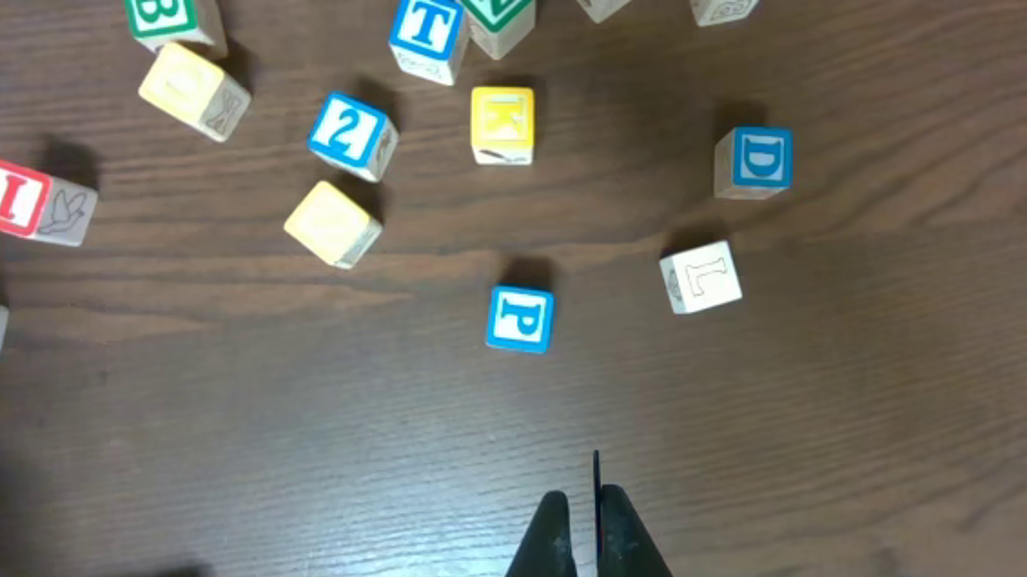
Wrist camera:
<question>6 centimetres wide hole, the yellow-faced cube at <499, 107> pass or not</question>
<answer>Yes.</answer>
